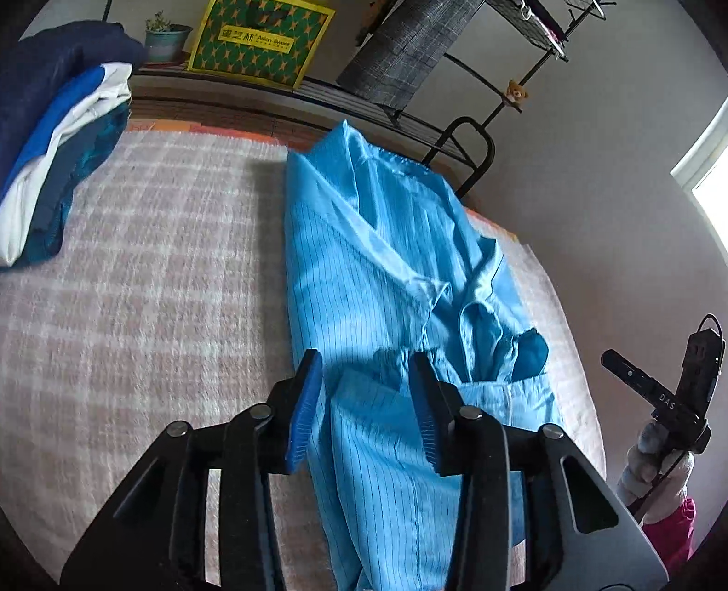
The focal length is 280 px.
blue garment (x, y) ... (363, 281)
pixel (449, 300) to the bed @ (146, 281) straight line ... 27.5 centimeters
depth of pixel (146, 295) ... 16.8 centimeters
